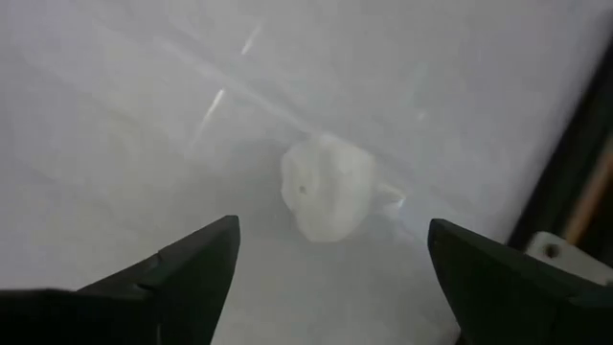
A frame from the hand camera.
Q1. Which one's further back, the spot at [418, 326] or the spot at [124, 109]?
A1. the spot at [418, 326]

Q2. how far away is the white garlic bulb at pixel [328, 187] from the camera in this shot
A2. 198 millimeters

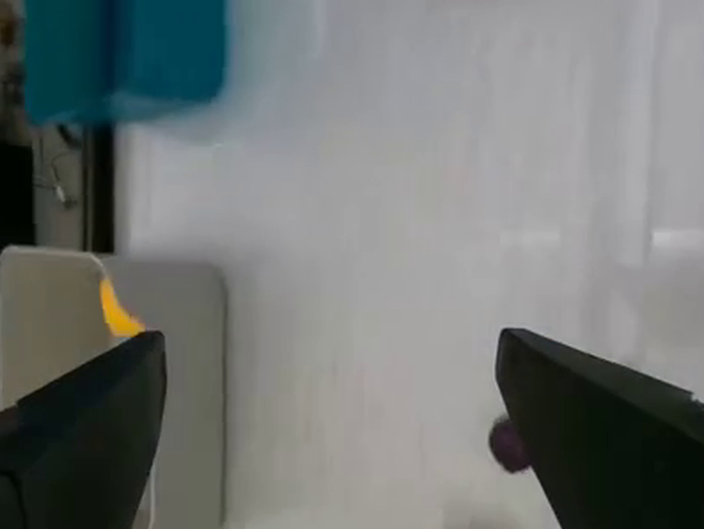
Q3. Which one's further back, the spot at [415, 70] or the spot at [197, 336]?
A3. the spot at [197, 336]

Q4. how far away is the spot at [121, 160] from the camera in this shot
A4. 399 millimeters

